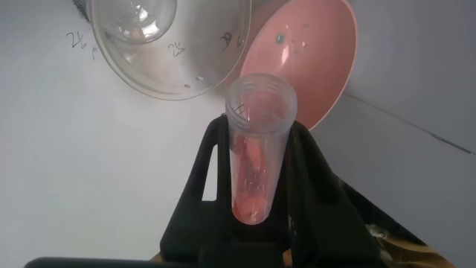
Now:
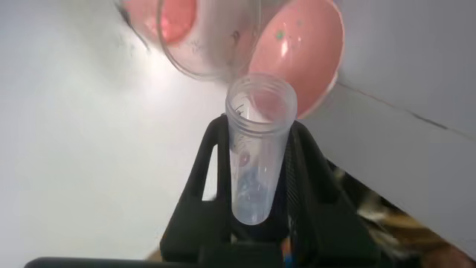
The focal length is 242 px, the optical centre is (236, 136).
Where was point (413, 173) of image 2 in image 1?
[434, 199]
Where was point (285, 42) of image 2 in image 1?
[286, 46]
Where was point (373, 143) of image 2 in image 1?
[388, 161]
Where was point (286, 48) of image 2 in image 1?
[288, 54]
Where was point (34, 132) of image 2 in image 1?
out of view
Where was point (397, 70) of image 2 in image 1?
[420, 80]
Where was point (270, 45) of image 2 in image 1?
[269, 50]
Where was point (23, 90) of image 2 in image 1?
out of view
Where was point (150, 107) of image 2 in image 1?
[122, 121]
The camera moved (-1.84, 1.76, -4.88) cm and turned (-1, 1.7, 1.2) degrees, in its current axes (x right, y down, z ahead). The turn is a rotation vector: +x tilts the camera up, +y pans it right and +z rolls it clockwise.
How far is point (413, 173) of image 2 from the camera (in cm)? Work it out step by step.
In image 1: (434, 199)
Lens distortion: small
Corrected for the turn = (434, 199) rotated by (1, -1.7, -1.2) degrees = (423, 189)
Parallax in y = 189 - 173 = 16 px
Pixels from centre = 189 - 136 = 53 px
Depth = (focal length * move down - pixels from centre * move ahead) / parallax = (242 * 1.76 - 53 * (-4.88)) / 16 = (425.92 - (-258.64)) / 16 = 684.56 / 16 = 42.8 cm
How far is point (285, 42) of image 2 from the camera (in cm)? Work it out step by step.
In image 1: (286, 46)
Lens distortion: small
Corrected for the turn = (286, 46) rotated by (1, -1.7, -1.2) degrees = (277, 41)
Parallax in x = 277 - 285 = -8 px, too small to triangulate
Depth ~ 32.9 cm
